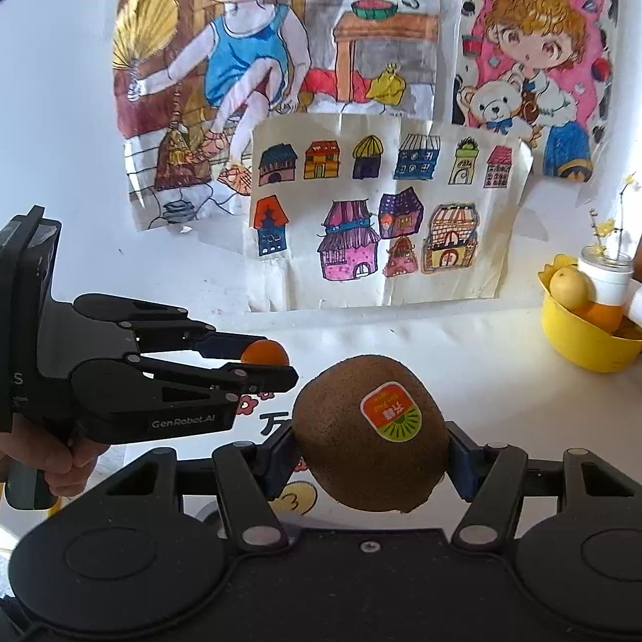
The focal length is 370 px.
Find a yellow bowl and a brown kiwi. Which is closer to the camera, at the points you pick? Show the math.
Yellow bowl: at (593, 341), depth ≈ 41.7 cm
Brown kiwi: at (371, 431), depth ≈ 11.0 cm
Depths: 11.0 < 41.7
Closer: brown kiwi
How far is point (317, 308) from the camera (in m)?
0.494
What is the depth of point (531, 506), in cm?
32.1
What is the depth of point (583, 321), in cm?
40.4
